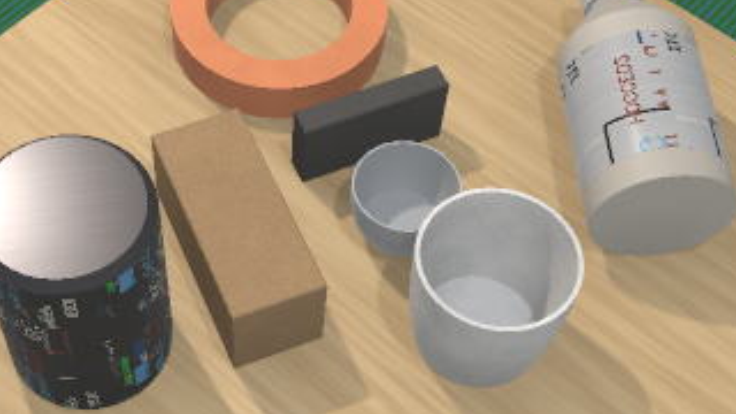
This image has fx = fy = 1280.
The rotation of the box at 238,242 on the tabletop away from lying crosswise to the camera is 65 degrees.
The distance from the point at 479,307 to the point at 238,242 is 0.120 m.
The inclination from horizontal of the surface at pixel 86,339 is 90 degrees.
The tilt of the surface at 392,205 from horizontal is 0 degrees.
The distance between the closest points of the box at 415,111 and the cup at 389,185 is 0.016 m.
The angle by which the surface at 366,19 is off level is 0 degrees.
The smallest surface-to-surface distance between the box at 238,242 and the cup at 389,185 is 0.033 m.
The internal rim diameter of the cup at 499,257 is 0.066 m.
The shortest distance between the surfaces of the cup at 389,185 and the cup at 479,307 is 0.005 m.
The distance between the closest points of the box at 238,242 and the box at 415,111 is 0.025 m.
